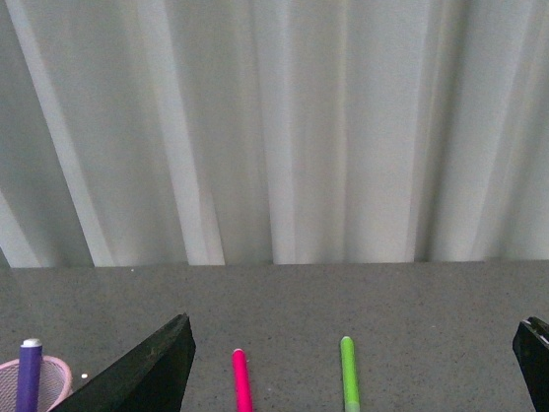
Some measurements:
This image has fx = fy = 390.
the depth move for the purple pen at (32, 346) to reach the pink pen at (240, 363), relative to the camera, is farther
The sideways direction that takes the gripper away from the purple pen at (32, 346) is right.
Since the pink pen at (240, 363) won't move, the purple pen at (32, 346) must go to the right in the image to meet it.
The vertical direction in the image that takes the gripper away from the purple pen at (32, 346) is up.
